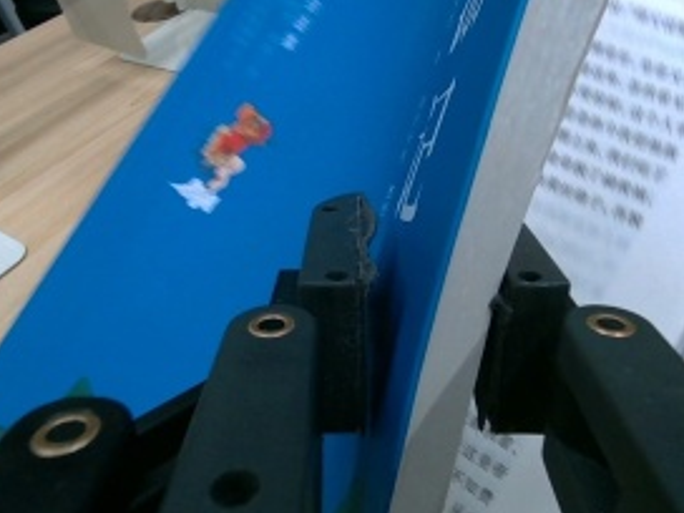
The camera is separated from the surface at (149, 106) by 0.36 m.
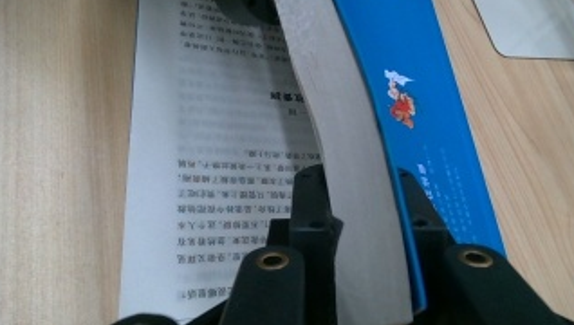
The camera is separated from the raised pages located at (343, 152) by 0.09 m.
